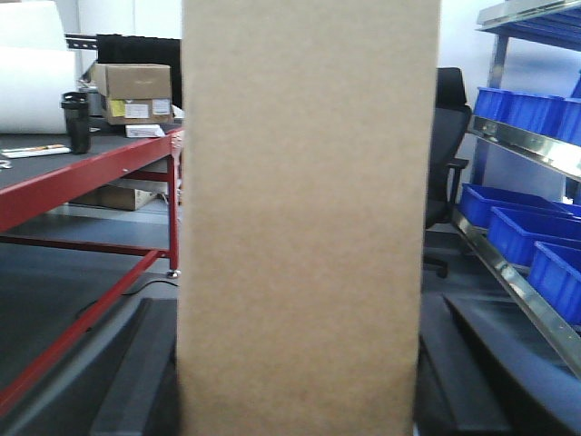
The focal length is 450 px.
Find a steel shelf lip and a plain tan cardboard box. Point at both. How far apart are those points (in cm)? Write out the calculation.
Steel shelf lip: pixel (557, 154), depth ≈ 159.1 cm
Plain tan cardboard box: pixel (310, 94), depth ≈ 8.1 cm
Offset across the image ≈ 94.4 cm
Depth offset = 159.1 - 8.1 = 151.0 cm
Total distance = √(offset across the image² + depth offset²) = √(94.4² + 151.0²) = 178.1 cm
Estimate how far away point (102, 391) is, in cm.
7.3
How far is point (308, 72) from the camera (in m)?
0.081
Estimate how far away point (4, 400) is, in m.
1.337
